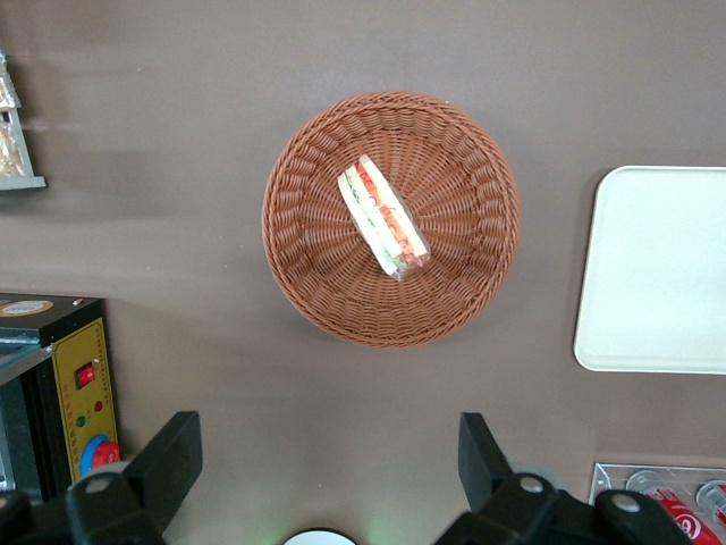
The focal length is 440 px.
From the camera's point of view, how much farther is the surface at (99, 250) than the sandwich near (382, 218)?
It's 4.9 in farther away.
Could you estimate how far the surface at (651, 484) is from the camera?
Maybe 24.3 in.
So how far away from us is the surface at (129, 144) in this picture?
The surface at (129, 144) sits about 21.4 in away.
At what distance from the camera does the surface at (40, 39) appear?
That's 20.4 in.
